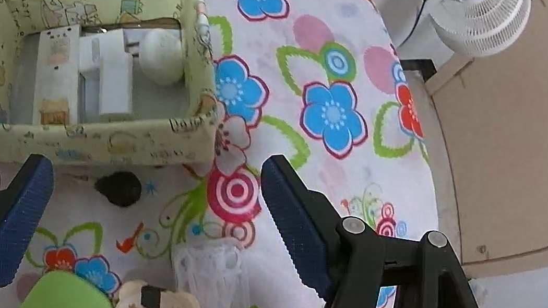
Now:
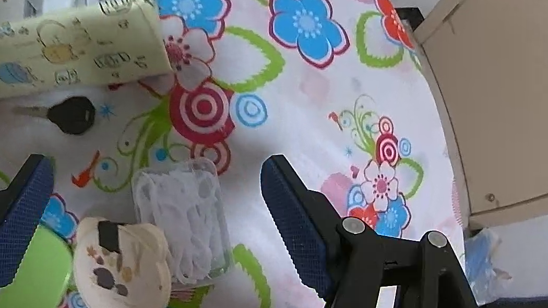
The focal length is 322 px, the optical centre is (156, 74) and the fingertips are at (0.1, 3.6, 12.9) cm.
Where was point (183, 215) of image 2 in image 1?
[213, 284]
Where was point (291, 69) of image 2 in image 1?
[314, 159]
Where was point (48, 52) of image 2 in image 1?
[113, 148]
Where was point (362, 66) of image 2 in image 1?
[375, 157]
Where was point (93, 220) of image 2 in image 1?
[137, 283]
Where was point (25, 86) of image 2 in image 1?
[79, 162]
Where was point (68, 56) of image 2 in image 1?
[129, 150]
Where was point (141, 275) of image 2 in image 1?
out of view
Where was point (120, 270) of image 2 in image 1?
out of view
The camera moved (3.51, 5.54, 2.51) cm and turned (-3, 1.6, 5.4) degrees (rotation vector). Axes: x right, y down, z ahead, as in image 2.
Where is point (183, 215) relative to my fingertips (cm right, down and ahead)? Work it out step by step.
In image 1: (213, 284)
Lens distortion: too large to triangulate
Depth ≈ 19.1 cm
Right of the camera ≈ 1.7 cm
Down from the camera ≈ 8.9 cm
From the fingertips = (right, down, depth) - fingertips = (1.7, 8.9, 19.1) - (0.1, 3.6, 12.9) = (1.6, 5.3, 6.2) cm
Is that point where the fingertips would close? no
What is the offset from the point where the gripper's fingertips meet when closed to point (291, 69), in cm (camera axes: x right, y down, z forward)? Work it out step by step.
In image 1: (314, 159)
Lens distortion: too large to triangulate
Depth ≈ 25.1 cm
Right of the camera ≈ 11.2 cm
Down from the camera ≈ -0.4 cm
From the fingertips = (right, down, depth) - fingertips = (11.2, -0.4, 25.1) - (0.1, 3.6, 12.9) = (11.1, -4.0, 12.2) cm
Is that point where the fingertips would close? no
